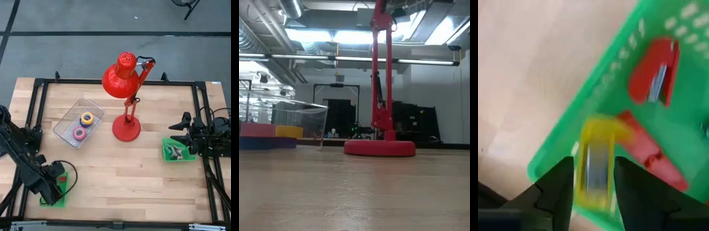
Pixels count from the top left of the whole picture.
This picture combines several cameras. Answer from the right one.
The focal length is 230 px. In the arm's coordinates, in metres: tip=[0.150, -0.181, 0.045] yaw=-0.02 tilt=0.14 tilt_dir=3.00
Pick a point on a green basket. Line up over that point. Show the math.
Green basket: at (626, 62)
Going straight down, the gripper lands at: (592, 166)
Offset right in the image ≈ 0.018 m
Offset up in the image ≈ 0.045 m
Image right, in the arm's axes = (cos(yaw), sin(yaw)) = (cos(-0.02), sin(-0.02)) = (1.000, -0.020)
Image up, in the arm's axes = (-sin(yaw), cos(yaw)) = (0.020, 1.000)
Move = offset right × image right + offset up × image up = 0.018 × (1.000, -0.020) + 0.045 × (0.020, 1.000) = (0.019, 0.045) m
Goal = tip + move = (0.150, -0.181) + (0.019, 0.045) = (0.169, -0.136) m
Length of the move = √(0.019² + 0.045²) = 0.049 m
Lined up to begin with (within 0.02 m)? 0.049 ≥ 0.02, so no
